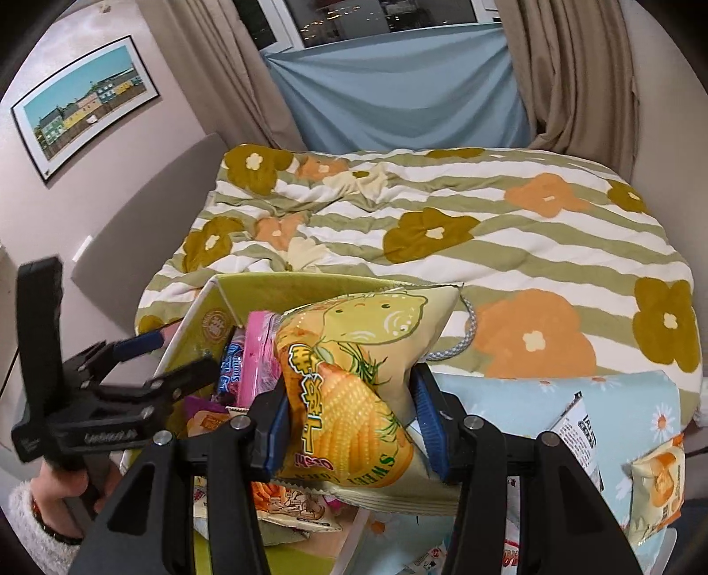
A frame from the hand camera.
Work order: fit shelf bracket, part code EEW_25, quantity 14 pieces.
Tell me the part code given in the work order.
Part code EEW_25

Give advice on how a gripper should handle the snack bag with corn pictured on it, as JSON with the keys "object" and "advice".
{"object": "snack bag with corn pictured on it", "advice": "Grip it gently from both sides so the bag doesn't burst and the snacks inside aren't crushed."}

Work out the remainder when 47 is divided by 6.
The remainder is 5.

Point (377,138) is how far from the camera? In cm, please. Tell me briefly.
Point (377,138) sits 125.7 centimeters from the camera.

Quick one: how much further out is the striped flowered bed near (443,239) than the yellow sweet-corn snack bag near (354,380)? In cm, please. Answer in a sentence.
Measured from the camera, the striped flowered bed near (443,239) sits behind the yellow sweet-corn snack bag near (354,380) by 57.4 centimeters.

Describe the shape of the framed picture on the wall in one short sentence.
The framed picture is rectangular.

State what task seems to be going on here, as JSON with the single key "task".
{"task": "moving packaged snacks into or out of a box with a gripper"}

